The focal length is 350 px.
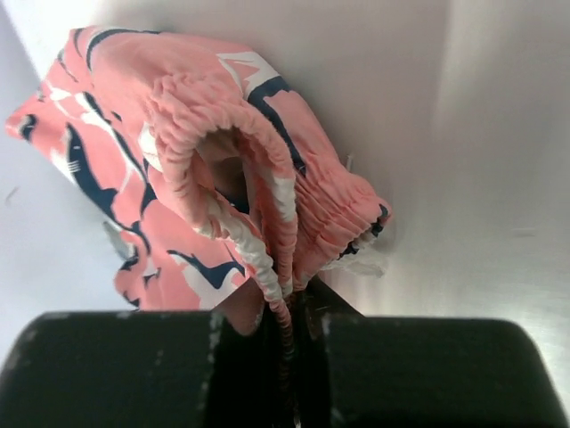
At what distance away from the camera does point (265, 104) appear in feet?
0.425

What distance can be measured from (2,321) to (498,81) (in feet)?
2.636

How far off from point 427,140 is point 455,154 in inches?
0.43

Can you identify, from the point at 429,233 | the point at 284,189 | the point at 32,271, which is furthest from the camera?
the point at 32,271

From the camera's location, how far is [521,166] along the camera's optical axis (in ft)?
0.347

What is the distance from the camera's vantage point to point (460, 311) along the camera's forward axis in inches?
5.94

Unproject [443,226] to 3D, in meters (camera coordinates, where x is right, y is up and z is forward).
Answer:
(0.062, -0.004, 0.138)

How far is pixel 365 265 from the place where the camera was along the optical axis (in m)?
0.175

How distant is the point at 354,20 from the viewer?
0.119m

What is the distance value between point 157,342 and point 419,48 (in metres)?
0.111

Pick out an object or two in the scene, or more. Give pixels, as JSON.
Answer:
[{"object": "bunched elastic waistband", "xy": [268, 205]}]

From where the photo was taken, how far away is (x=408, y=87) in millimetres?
116

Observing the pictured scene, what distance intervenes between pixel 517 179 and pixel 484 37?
45 millimetres

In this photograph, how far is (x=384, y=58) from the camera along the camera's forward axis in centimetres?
11.7

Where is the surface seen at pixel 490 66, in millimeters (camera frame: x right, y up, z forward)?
(58, 43, 98)

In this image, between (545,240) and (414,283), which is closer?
(545,240)

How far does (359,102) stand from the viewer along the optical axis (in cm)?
13.4

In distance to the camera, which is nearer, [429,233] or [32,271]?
[429,233]
